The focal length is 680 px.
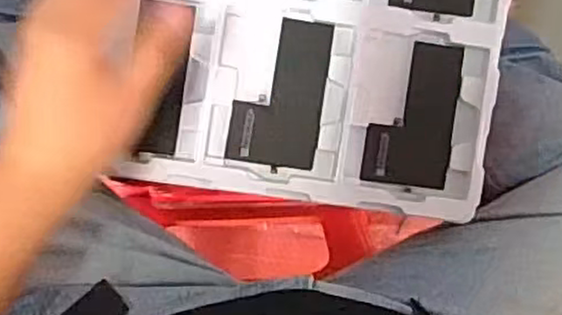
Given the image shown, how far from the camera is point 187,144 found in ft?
1.622

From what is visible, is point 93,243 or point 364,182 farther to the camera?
point 364,182

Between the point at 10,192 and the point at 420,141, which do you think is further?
the point at 420,141

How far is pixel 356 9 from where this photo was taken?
498 millimetres

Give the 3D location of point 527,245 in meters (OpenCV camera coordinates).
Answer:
(0.185, 0.066, 0.504)

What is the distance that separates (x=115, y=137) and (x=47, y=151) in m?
0.035

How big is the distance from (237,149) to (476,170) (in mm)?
180

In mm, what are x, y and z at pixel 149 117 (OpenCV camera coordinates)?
(-70, -21, 365)

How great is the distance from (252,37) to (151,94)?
14.9 centimetres

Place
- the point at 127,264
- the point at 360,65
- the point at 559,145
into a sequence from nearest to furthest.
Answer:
the point at 127,264, the point at 360,65, the point at 559,145

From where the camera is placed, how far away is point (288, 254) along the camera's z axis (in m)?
1.015

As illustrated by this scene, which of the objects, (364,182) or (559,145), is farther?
(559,145)

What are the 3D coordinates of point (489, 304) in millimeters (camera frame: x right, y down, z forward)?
(145, 103, 468)

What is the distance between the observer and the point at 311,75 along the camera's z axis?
0.501m

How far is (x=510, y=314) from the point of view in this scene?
46.4 cm

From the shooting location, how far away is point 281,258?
1010mm

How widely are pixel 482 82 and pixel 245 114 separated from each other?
0.179 m

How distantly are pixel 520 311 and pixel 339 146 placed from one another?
0.172m

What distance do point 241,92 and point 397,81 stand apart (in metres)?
0.117

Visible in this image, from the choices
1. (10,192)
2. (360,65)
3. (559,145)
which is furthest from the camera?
(559,145)

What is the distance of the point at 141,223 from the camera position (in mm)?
500

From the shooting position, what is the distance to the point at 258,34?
1.616 ft

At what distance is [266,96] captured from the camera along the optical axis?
0.498 m
